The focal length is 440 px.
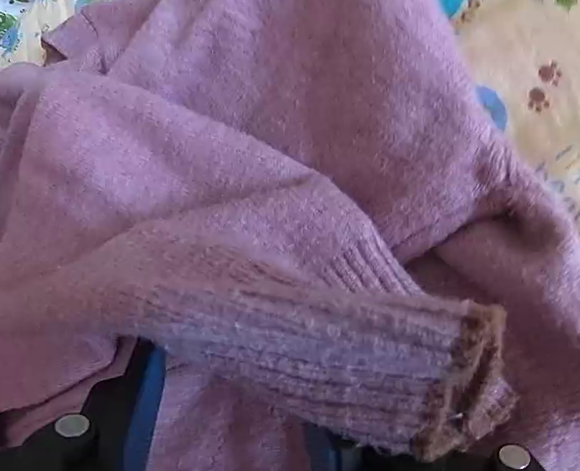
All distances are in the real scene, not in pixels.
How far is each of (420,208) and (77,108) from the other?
0.11 meters

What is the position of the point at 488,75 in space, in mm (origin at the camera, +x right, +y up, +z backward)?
(65, 50, -125)

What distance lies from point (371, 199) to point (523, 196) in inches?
1.74

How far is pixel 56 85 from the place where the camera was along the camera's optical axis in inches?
5.23

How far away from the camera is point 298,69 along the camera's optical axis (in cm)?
14.3

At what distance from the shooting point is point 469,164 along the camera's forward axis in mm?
110

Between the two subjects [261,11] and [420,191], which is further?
[261,11]

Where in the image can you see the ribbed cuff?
(338, 361)

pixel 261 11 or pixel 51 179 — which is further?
pixel 261 11

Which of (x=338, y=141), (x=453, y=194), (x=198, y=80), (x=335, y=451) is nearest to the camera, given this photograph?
(x=335, y=451)

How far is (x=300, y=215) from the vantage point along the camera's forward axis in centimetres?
10.9

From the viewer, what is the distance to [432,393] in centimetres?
7.1

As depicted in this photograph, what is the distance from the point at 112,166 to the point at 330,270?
0.07 m

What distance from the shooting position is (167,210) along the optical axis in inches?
4.66

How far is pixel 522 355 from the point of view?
3.73 inches

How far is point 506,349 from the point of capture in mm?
97

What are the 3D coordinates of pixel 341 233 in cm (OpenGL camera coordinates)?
(1.3, 0.0, -10.6)

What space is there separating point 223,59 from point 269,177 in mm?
66
